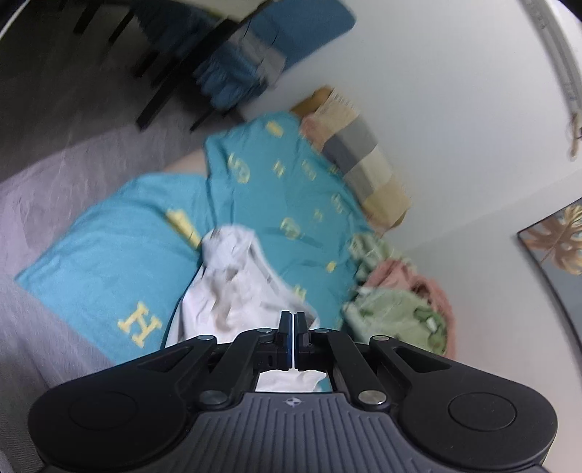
Would you say the checked pillow seen at (x=363, y=160) sits under 70 cm away from the camera? Yes or no?
no

The pink cloth seen at (x=418, y=280) is how far from the green fleece blanket seen at (x=396, y=316)? (Unit: centimeters) Use a full sentence.
The straight-line distance between the green fleece blanket seen at (x=396, y=316) and the pink cloth seen at (x=418, y=280) is 23.0 cm.

Not the pixel distance, the real one: how far is the teal bed sheet seen at (x=108, y=254) from the point at (x=150, y=255)? (Unit: centimeters) Use a full sentence.
Taking depth into account, the teal bed sheet seen at (x=108, y=254) and the point at (x=150, y=255) are 6.5 cm apart.

